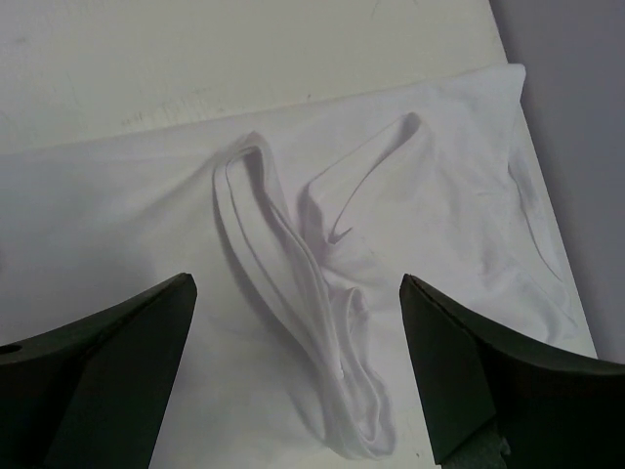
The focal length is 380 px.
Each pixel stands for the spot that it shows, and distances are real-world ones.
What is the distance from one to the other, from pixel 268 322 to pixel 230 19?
19.5 cm

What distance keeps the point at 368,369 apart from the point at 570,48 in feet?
0.951

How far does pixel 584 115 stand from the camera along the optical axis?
0.303 m

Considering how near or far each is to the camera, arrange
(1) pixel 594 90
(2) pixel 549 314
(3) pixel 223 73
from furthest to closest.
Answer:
(2) pixel 549 314 → (1) pixel 594 90 → (3) pixel 223 73

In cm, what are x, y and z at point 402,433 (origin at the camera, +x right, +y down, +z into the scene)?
(6.5, 13.9, 27.3)

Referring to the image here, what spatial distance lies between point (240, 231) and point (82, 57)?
13.0 cm

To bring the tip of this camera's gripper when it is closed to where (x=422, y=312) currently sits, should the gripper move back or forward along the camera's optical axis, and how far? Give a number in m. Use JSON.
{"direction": "back", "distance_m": 0.029}

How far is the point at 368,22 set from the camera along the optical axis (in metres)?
0.283

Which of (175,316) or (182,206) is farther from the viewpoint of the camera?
(182,206)

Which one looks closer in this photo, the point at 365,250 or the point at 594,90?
the point at 365,250

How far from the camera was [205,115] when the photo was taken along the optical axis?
9.19 inches

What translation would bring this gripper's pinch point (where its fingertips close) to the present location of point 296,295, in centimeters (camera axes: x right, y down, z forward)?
(-0.4, 1.9, 9.9)

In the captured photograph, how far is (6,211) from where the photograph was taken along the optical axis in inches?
7.58

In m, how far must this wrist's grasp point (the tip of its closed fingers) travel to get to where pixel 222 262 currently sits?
0.095

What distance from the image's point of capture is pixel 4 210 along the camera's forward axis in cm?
19.2

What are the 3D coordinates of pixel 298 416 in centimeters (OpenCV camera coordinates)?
(-0.9, 11.3, 24.4)

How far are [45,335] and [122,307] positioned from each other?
0.021 m

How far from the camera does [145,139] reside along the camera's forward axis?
220 millimetres

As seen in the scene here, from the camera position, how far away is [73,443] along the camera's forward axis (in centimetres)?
7.6

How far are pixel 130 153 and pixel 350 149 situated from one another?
14.2 cm

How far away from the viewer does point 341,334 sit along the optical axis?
259 millimetres

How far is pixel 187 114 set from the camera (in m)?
0.229

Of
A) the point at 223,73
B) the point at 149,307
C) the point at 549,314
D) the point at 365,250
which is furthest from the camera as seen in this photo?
the point at 549,314

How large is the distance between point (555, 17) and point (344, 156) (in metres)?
0.206

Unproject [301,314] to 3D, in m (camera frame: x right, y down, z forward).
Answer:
(-0.008, 0.048, 0.249)

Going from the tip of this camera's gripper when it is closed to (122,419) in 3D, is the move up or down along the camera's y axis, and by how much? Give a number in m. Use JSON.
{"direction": "down", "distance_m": 0.028}

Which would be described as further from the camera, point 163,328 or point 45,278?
point 45,278
